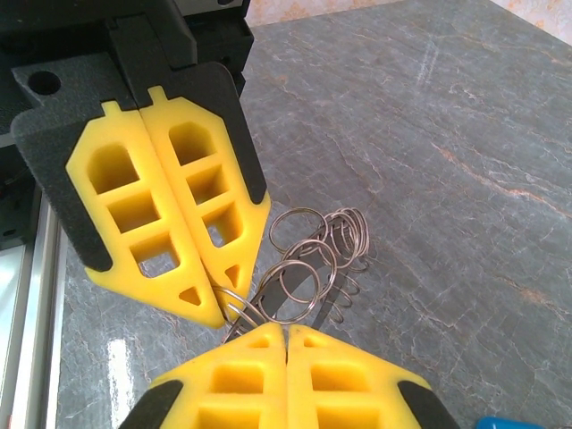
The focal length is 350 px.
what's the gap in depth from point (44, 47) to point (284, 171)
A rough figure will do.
29 cm

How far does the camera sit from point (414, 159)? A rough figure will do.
37 cm

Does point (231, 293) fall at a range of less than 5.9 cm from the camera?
No

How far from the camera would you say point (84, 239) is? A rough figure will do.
8 cm

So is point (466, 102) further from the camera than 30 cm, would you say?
Yes

